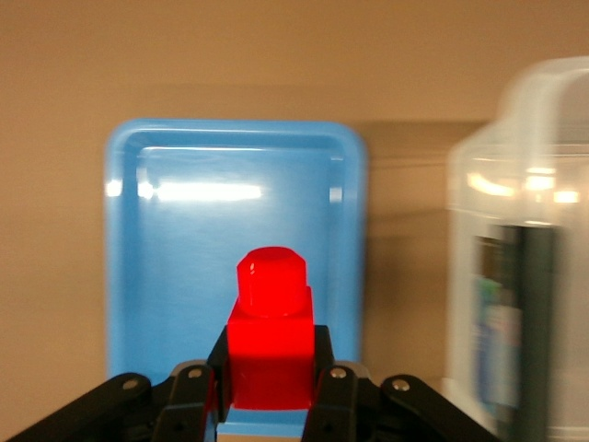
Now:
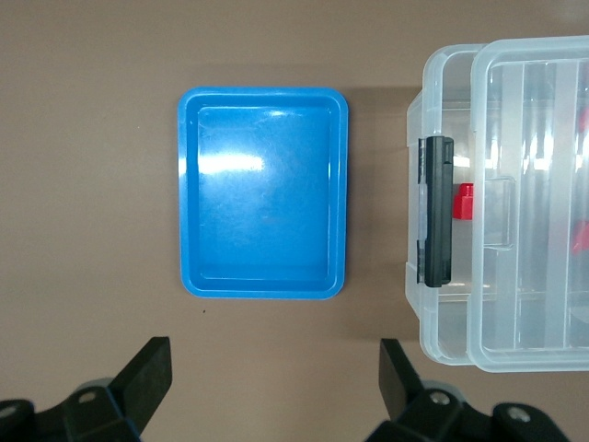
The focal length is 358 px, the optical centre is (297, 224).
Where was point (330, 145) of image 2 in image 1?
[336, 204]
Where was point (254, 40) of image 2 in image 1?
[224, 49]
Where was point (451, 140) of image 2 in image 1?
[561, 229]
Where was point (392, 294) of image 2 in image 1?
hidden
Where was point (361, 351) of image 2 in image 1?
out of view
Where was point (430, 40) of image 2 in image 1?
[484, 53]
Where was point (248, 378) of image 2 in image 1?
out of view
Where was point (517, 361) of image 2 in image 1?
out of view
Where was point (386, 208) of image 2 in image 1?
[417, 298]
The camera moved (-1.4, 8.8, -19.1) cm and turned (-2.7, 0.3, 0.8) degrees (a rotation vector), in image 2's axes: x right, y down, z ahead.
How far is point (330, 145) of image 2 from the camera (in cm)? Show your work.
Match in image 1: (336, 204)
Lens distortion: small
Corrected for the turn = (336, 204) rotated by (2.7, -0.3, -0.8) degrees = (334, 187)
Disparity in y = 187 - 145 = 42 px
Pixels from centre = 187 - 224 = -37 px
Depth = (focal length · move down - pixels from centre · move ahead) / disparity = (358 · 8.8 - (-37) · (-19.1)) / 42 = (3150.4 - 706.7) / 42 = 2443.7 / 42 = 58.2 cm
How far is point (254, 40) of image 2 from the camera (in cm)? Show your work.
Match in image 1: (224, 49)
Lens distortion: small
Corrected for the turn = (224, 49) rotated by (2.7, -0.3, -0.8) degrees = (218, 28)
Disparity in x = 218 - 254 = -36 px
Pixels from centre = 218 - 297 = -79 px
Depth = (focal length · move right - pixels from centre · move ahead) / disparity = (358 · (-1.4) - (-79) · (-19.1)) / (-36) = (-501.2 - 1508.9) / (-36) = -2010.1 / (-36) = 55.8 cm
